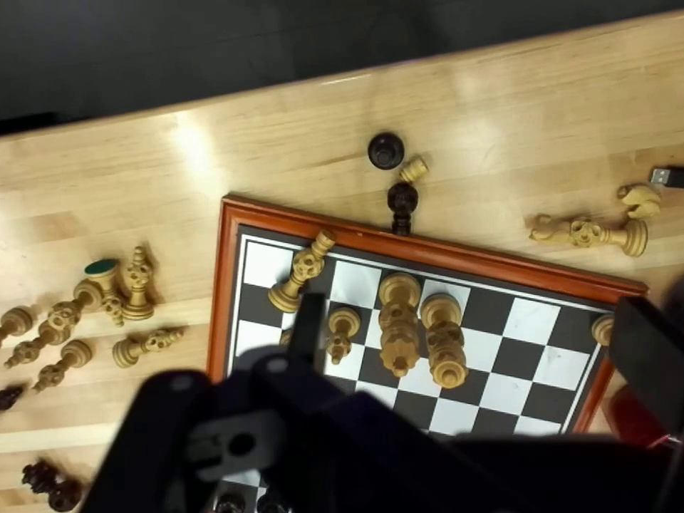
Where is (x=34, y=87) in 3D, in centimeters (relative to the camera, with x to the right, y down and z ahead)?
(-81.0, -44.7, 144.3)

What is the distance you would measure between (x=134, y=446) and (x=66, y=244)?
0.470 meters

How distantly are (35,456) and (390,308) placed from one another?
1.561 feet

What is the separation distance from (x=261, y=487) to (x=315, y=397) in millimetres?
511

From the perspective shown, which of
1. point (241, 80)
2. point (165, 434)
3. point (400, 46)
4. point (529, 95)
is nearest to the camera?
point (165, 434)

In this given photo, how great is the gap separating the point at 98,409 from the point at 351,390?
11.12 inches

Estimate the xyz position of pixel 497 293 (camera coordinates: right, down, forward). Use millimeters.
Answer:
(134, 32, 441)

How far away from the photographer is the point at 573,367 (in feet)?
1.493

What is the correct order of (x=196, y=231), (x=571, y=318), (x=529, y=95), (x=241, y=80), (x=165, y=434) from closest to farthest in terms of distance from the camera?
(x=165, y=434), (x=529, y=95), (x=571, y=318), (x=196, y=231), (x=241, y=80)

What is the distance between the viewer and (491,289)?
0.441m

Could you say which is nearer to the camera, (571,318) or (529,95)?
(529,95)

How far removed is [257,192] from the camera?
0.460 m

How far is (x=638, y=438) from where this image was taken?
42.1cm

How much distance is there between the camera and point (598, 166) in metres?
0.412

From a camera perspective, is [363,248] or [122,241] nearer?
[363,248]

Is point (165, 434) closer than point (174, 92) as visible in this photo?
Yes

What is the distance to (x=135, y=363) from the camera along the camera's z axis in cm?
52.6

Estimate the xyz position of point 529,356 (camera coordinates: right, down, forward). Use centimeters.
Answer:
(16.8, 8.9, 45.7)

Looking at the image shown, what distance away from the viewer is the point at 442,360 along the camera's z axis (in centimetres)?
36.0

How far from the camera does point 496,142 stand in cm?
41.7

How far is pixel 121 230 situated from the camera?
0.492 meters

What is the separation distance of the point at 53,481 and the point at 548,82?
65.0cm

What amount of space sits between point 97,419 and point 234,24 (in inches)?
40.93
